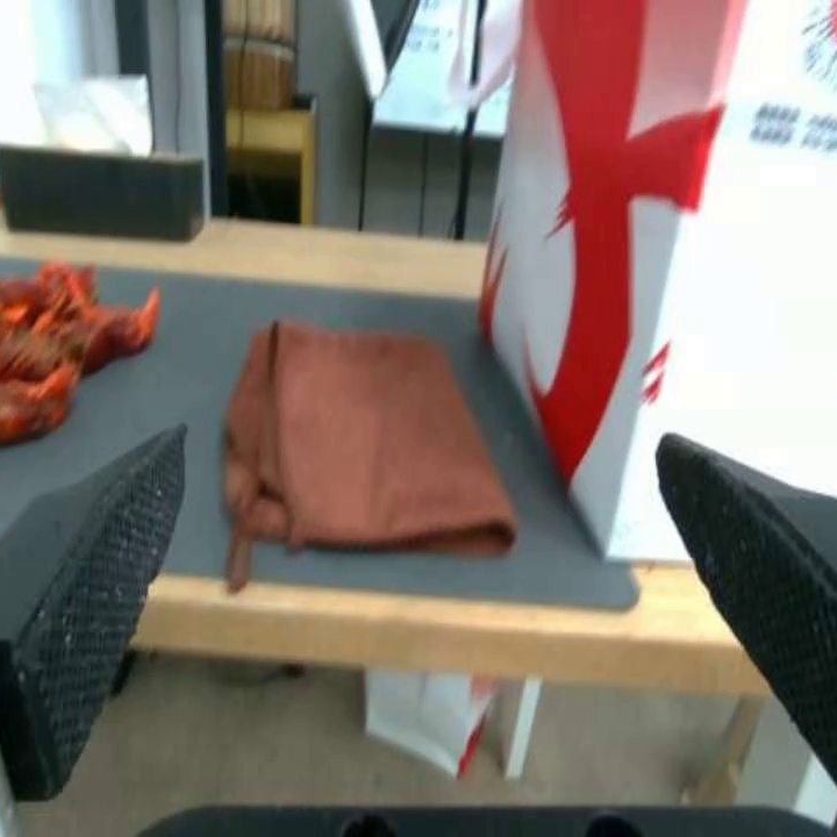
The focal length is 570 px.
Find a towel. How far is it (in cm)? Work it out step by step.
Pixel: (365, 448)
Edge pixels: (223, 460), (478, 425)
Apparent size = √((478 − 223)² + (460 − 425)²) = 257 px
Physical size ≈ 16.6 cm
Depth = focal length × physical size / apparent size = 570 × 16.6 / 257 = 36.8 cm
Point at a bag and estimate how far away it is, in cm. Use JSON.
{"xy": [719, 269], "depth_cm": 24.9}
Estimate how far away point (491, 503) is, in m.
0.313
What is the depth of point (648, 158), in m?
0.255
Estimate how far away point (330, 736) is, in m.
1.096
